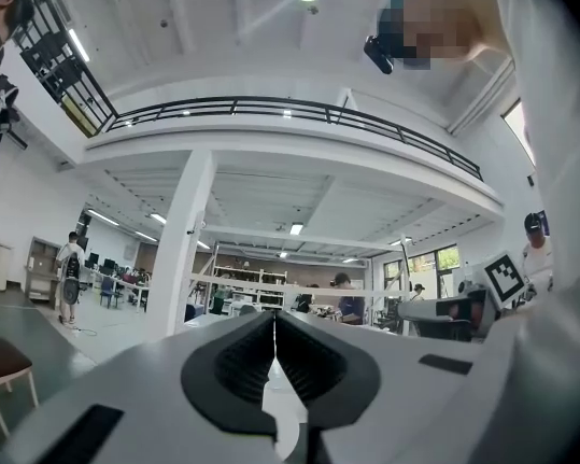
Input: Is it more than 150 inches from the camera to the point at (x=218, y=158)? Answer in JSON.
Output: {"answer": false}
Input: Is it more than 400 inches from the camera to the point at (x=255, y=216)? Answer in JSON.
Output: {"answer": false}
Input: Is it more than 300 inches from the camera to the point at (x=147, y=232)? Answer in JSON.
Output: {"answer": false}
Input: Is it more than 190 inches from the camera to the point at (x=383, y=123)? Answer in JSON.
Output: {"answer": false}
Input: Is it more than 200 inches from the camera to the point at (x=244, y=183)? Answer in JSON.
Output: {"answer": false}
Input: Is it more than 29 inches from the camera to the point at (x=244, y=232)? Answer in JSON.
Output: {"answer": true}
